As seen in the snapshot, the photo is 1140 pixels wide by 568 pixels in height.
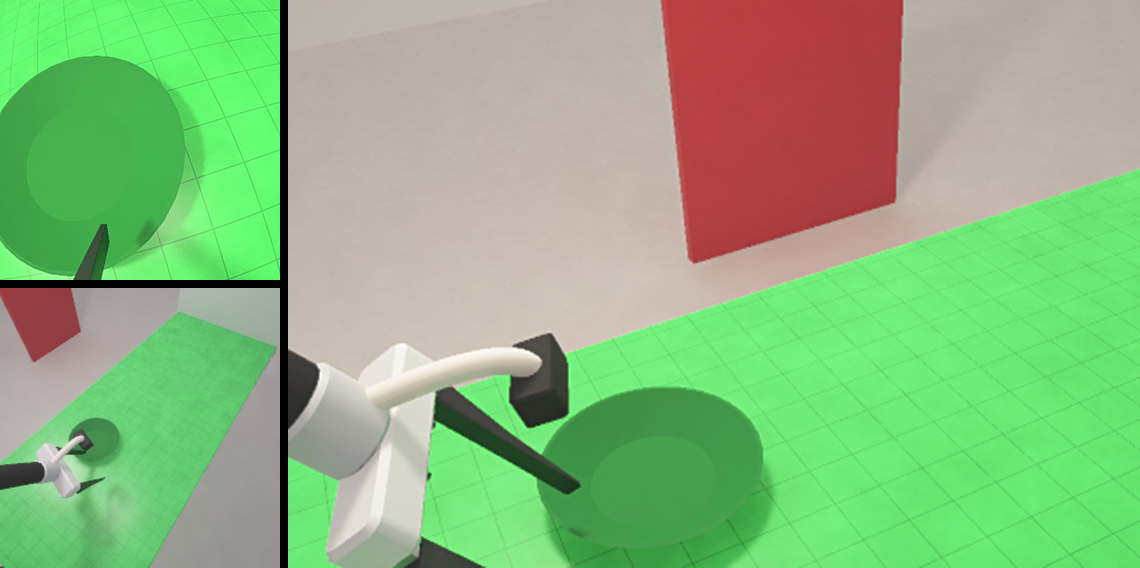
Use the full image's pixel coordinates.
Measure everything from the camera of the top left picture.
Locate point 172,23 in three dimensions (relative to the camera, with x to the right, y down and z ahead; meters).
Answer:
(0.029, -0.111, 0.201)

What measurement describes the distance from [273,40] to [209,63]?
7.2 cm

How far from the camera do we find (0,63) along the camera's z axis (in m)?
0.231

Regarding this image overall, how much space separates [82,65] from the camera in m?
0.172

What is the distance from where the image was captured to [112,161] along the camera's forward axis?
0.512 feet

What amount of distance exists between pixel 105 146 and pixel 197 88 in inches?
3.15

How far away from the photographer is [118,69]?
16.4 centimetres

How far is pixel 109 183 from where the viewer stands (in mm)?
151

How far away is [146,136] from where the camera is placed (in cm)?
15.2

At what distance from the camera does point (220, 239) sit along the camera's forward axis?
129 millimetres

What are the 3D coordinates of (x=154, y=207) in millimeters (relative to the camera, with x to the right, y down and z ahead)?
(8, 38, 125)

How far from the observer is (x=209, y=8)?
20.3 centimetres

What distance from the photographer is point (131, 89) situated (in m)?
0.161

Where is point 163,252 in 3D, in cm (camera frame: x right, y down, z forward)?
(1.4, 7.0, 13.2)
